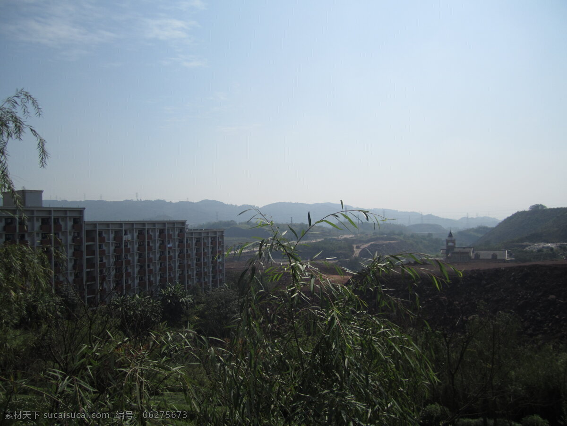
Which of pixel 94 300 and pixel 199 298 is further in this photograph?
pixel 199 298

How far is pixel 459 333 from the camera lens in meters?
10.2

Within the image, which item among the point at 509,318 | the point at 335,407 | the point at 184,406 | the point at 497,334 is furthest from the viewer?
the point at 509,318

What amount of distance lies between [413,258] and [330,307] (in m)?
0.72

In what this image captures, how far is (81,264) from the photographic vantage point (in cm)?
2117

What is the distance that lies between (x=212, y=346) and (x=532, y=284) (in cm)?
1425

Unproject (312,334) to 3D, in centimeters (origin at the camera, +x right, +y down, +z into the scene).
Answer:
(20, 83, 235)

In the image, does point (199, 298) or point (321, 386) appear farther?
point (199, 298)

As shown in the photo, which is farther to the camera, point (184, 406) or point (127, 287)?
point (127, 287)

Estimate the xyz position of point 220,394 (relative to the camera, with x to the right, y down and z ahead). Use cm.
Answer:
(-43, 124, 234)

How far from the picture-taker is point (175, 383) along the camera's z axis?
8.42ft

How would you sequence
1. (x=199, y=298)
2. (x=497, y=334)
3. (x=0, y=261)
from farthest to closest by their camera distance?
(x=199, y=298) → (x=497, y=334) → (x=0, y=261)

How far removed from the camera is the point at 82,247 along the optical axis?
21.4m

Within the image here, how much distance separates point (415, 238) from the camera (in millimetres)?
58562

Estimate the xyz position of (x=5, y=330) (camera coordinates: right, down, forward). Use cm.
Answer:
(-395, 167, 489)

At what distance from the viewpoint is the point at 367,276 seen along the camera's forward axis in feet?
8.54

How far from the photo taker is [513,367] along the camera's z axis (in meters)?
6.72

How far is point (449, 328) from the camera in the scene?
35.7 ft

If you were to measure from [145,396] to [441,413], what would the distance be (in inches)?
223

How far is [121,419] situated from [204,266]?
28814mm

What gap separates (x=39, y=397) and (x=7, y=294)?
2.74 metres

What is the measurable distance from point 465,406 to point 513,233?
1845 inches

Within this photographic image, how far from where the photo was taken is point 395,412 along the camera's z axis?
2.31 meters
